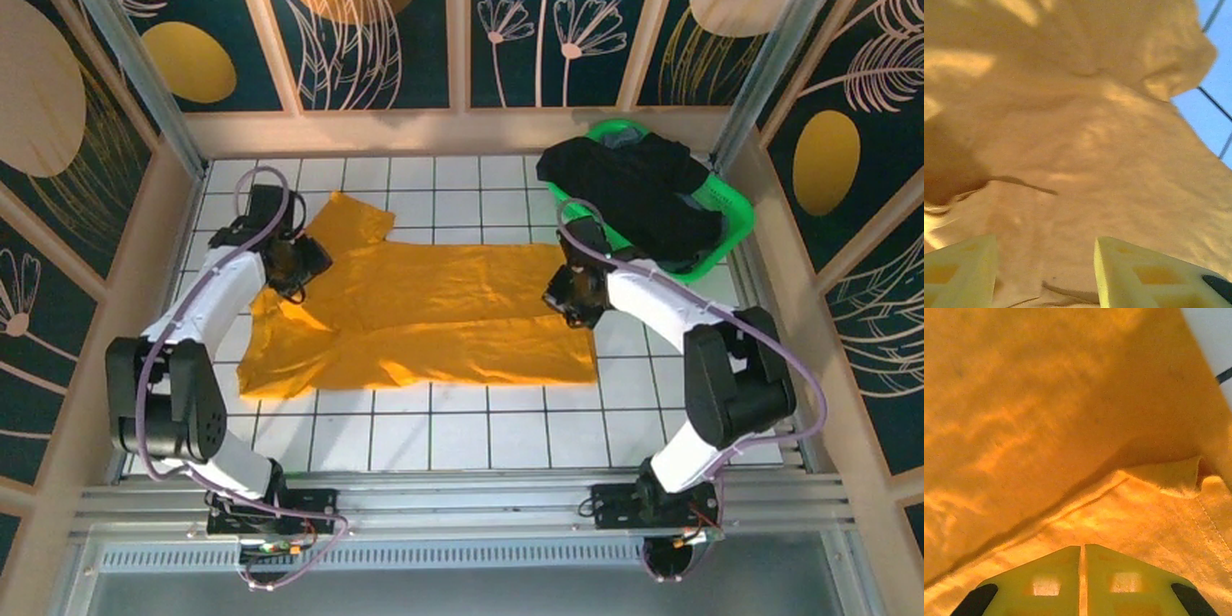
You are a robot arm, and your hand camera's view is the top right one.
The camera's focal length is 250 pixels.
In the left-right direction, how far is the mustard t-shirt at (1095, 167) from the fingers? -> 4.5 cm to the right
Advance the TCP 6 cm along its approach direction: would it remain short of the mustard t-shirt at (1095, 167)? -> Yes
